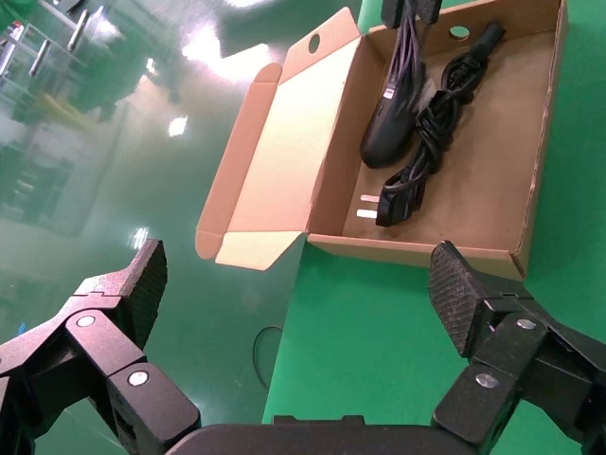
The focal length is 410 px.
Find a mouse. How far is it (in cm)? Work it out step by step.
Location: (388, 136)
Edges: (380, 167), (416, 31)
Size in pixels = √((416 − 380)² + (167 − 31)²) = 141 px
Real size ≈ 12.2 cm
Distance = focal length × real size ÷ size in pixels = 410 × 12.2 ÷ 141 = 35.5 cm
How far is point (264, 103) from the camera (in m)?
0.572
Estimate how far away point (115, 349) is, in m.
0.097
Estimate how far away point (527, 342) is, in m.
0.098
